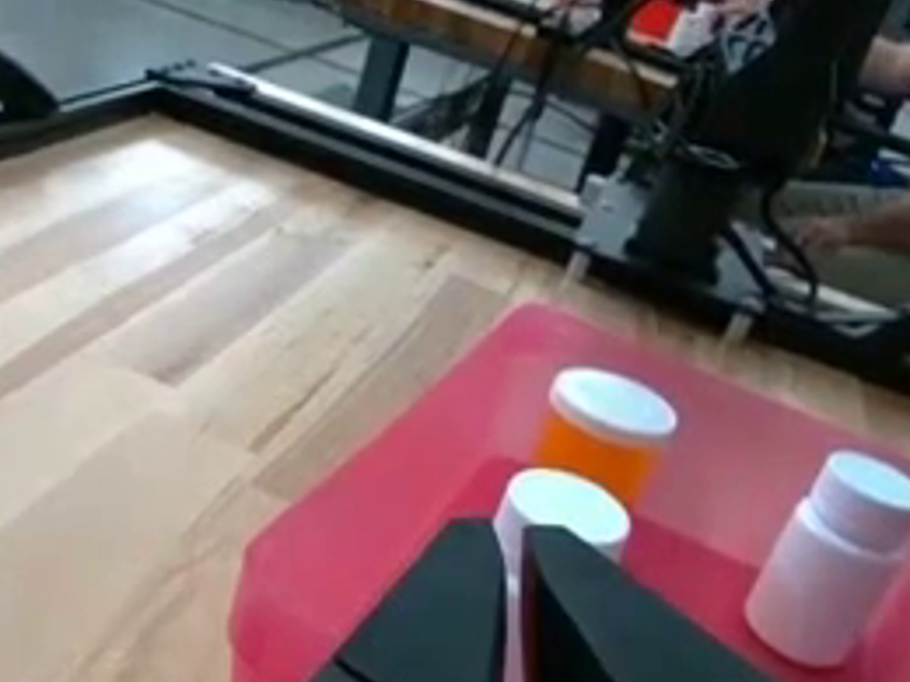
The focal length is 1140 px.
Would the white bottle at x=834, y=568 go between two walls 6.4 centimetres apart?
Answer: Yes
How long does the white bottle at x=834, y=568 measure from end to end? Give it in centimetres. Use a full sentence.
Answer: Taking its longest dimension, the white bottle at x=834, y=568 measures about 7.6 centimetres.
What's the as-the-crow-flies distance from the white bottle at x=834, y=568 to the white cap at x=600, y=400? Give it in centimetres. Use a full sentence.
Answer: The actual distance between the white bottle at x=834, y=568 and the white cap at x=600, y=400 is close to 9.9 centimetres.
